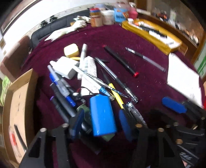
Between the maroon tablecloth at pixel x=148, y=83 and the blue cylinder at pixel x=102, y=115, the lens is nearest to the blue cylinder.
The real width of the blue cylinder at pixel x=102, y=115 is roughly 0.034 metres.
